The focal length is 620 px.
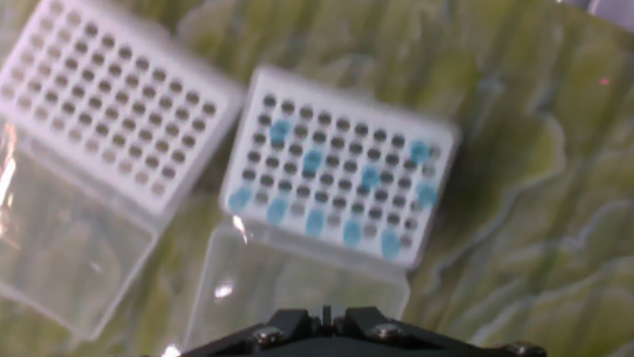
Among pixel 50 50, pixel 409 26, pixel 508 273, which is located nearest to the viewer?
pixel 50 50

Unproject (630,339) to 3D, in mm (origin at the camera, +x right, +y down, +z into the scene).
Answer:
(207, 106, 410)

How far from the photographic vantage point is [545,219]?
397mm

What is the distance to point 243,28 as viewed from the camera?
38.2 cm

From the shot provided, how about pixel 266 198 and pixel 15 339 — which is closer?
pixel 266 198

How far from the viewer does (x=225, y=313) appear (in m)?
0.417

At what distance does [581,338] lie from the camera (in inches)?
16.19

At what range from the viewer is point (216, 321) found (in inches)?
16.49

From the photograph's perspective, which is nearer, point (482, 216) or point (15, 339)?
point (482, 216)

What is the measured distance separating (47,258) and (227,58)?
0.176 metres

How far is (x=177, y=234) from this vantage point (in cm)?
40.9

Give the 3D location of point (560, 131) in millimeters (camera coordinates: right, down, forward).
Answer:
(154, -30, 386)

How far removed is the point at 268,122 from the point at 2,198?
7.62 inches

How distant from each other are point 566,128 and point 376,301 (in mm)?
164

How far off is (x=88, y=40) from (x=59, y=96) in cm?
3.4

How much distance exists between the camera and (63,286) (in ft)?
1.369

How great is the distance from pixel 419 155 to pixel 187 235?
0.166 metres

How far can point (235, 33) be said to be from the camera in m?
0.382

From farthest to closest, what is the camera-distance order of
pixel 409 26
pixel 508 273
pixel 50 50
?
1. pixel 508 273
2. pixel 409 26
3. pixel 50 50

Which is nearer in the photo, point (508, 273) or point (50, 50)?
point (50, 50)

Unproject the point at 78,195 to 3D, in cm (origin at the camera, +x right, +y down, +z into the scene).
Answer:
(-15.2, 1.1, 40.5)

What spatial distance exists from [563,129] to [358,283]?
164mm

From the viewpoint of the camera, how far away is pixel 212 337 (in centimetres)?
42.1
